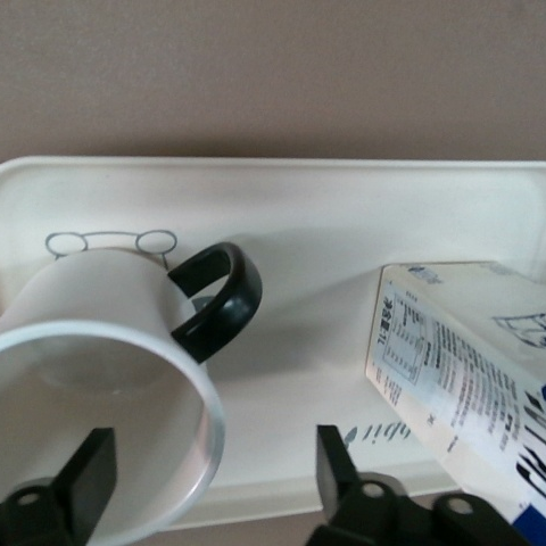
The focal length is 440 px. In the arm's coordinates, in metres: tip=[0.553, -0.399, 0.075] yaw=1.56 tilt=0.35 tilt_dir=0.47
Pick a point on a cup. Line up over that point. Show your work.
Cup: pixel (94, 308)
Where the gripper would land: (217, 444)
Offset right in the picture ≈ -0.037 m
Offset up in the picture ≈ 0.058 m
Picture right, in the arm's axes = (cos(yaw), sin(yaw)) = (cos(1.56), sin(1.56)) = (0.011, 1.000)
Picture up, in the arm's axes = (-sin(yaw), cos(yaw)) = (-1.000, 0.011)
Move = offset right × picture right + offset up × picture up = -0.037 × (0.011, 1.000) + 0.058 × (-1.000, 0.011) = (-0.058, -0.036) m
Target = tip + move = (0.553, -0.399) + (-0.058, -0.036) = (0.495, -0.435) m
Distance to move = √((-0.058)² + (-0.036)²) = 0.068 m
Lined up before the move (within 0.02 m)? 0.068 ≥ 0.02, so no
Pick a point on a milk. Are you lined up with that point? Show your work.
Milk: pixel (491, 388)
Where the gripper would land: (217, 444)
Offset right in the picture ≈ 0.108 m
Offset up in the picture ≈ 0.012 m
Picture right, in the arm's axes = (cos(yaw), sin(yaw)) = (cos(1.56), sin(1.56)) = (0.011, 1.000)
Picture up, in the arm's axes = (-sin(yaw), cos(yaw)) = (-1.000, 0.011)
Move = offset right × picture right + offset up × picture up = 0.108 × (0.011, 1.000) + 0.012 × (-1.000, 0.011) = (-0.011, 0.108) m
Target = tip + move = (0.553, -0.399) + (-0.011, 0.108) = (0.542, -0.291) m
Distance to move = √((-0.011)² + 0.108²) = 0.109 m
Lined up (within 0.02 m)? 0.109 ≥ 0.02, so no
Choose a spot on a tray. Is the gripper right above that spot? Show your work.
Tray: pixel (332, 205)
Where the gripper would land: (217, 444)
Offset right in the picture ≈ 0.070 m
Offset up in the picture ≈ 0.067 m
Picture right, in the arm's axes = (cos(yaw), sin(yaw)) = (cos(1.56), sin(1.56)) = (0.011, 1.000)
Picture up, in the arm's axes = (-sin(yaw), cos(yaw)) = (-1.000, 0.011)
Move = offset right × picture right + offset up × picture up = 0.070 × (0.011, 1.000) + 0.067 × (-1.000, 0.011) = (-0.066, 0.071) m
Target = tip + move = (0.553, -0.399) + (-0.066, 0.071) = (0.487, -0.328) m
Distance to move = √((-0.066)² + 0.071²) = 0.097 m
Lined up (within 0.02 m)? 0.097 ≥ 0.02, so no
